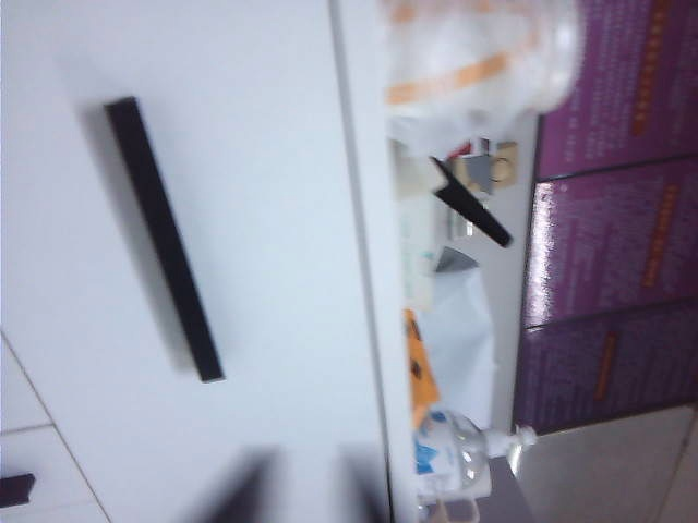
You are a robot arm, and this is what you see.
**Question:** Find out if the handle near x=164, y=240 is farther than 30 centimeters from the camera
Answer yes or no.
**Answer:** no

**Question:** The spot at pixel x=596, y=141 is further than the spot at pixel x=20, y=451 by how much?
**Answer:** Around 71.5 centimeters, I think.

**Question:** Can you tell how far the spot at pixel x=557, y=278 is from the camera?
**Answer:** Looks like 117.8 centimeters.

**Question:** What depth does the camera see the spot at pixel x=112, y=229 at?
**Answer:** Roughly 23.9 centimeters.

